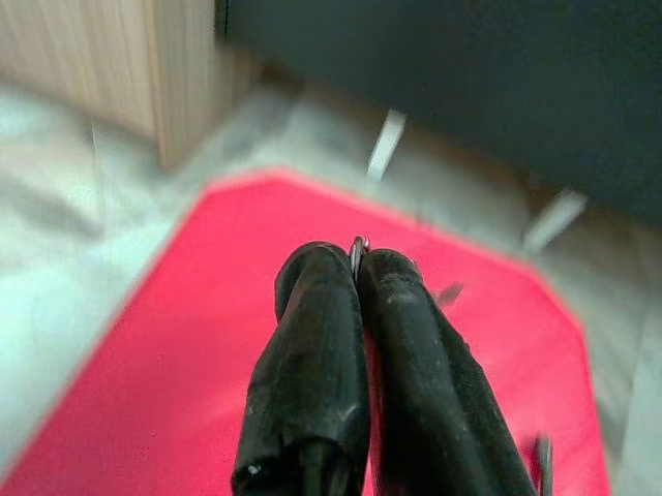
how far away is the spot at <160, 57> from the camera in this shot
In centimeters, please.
65.2 cm

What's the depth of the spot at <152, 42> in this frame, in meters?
0.624 m

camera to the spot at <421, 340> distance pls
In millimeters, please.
62 mm

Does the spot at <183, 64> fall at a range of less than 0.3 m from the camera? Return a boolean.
False

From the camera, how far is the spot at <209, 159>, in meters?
0.898 m

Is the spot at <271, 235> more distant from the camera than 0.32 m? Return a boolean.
False

